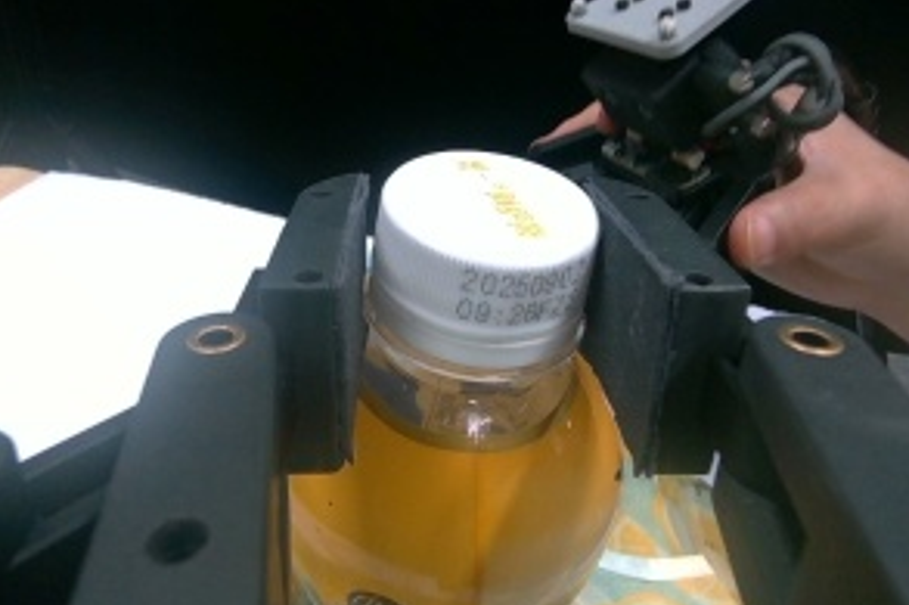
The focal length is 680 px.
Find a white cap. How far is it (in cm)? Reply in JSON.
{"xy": [485, 234], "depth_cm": 9.1}
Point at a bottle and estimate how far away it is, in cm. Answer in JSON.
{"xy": [454, 532], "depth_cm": 9.7}
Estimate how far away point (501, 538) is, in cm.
9.7
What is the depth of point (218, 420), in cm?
6.2
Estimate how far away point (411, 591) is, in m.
0.10
